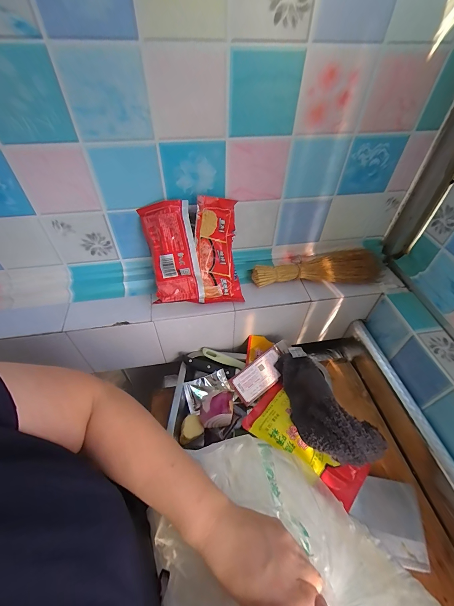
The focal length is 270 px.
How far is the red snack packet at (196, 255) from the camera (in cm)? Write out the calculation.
Opposite edges: (136, 212), (234, 212)
Real span across the view ≈ 16.8 cm
Apparent span = 234 - 136 = 98 px
Depth = focal length · real span / apparent span = 270 · 16.8 / 98 = 46.3 cm
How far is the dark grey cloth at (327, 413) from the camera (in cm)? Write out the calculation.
Opposite edges: (278, 358), (374, 461)
Real span across the view ≈ 23.1 cm
Apparent span = √((374 - 278)² + (461 - 358)²) = 141 px
Depth = focal length · real span / apparent span = 270 · 23.1 / 141 = 44.2 cm
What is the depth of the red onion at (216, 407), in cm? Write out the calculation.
Opposite edges: (217, 391), (217, 427)
Real span across the view ≈ 6.5 cm
Apparent span = 427 - 391 = 36 px
Depth = focal length · real span / apparent span = 270 · 6.5 / 36 = 48.8 cm
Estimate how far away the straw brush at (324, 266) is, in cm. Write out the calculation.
Opposite edges: (251, 270), (381, 266)
Real span across the view ≈ 26.4 cm
Apparent span = √((381 - 251)² + (270 - 266)²) = 130 px
Depth = focal length · real span / apparent span = 270 · 26.4 / 130 = 54.8 cm
